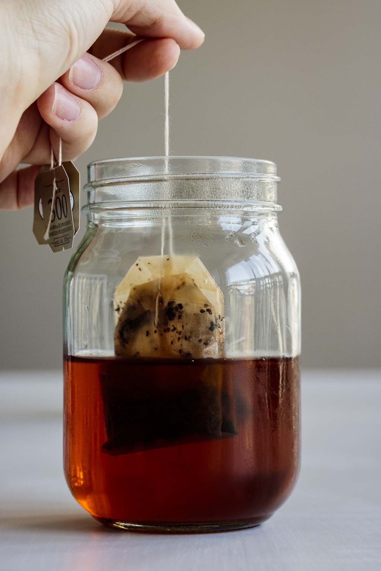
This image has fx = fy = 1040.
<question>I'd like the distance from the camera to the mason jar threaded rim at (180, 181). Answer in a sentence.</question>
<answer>I'd say 13.8 inches.</answer>
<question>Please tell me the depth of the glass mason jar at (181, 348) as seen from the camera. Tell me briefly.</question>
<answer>13.0 inches from the camera.</answer>
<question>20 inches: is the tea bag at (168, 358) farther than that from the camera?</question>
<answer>nope</answer>
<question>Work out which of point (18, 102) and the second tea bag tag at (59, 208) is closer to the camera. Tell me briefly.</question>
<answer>Point (18, 102).</answer>
